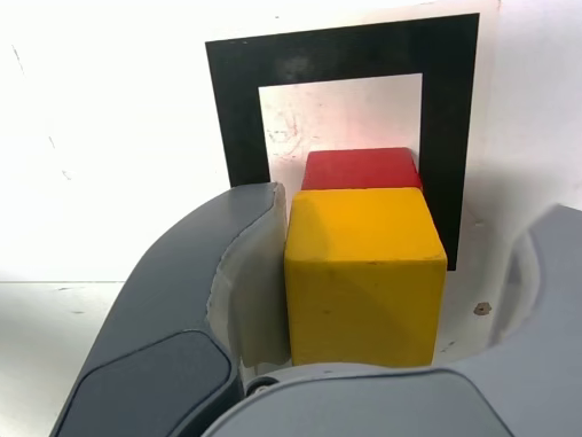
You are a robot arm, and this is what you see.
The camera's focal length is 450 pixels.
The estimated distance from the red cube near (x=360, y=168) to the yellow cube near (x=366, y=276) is 0.063 m.
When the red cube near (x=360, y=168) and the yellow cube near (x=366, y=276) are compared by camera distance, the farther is the red cube.
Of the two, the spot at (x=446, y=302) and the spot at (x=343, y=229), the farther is the spot at (x=446, y=302).
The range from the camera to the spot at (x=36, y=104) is 0.188 m.
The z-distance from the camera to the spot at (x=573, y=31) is 0.154 m.
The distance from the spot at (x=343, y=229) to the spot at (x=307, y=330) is 0.030 m.
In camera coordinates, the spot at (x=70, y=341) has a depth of 0.256 m.
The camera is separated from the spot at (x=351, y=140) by 0.180 m.
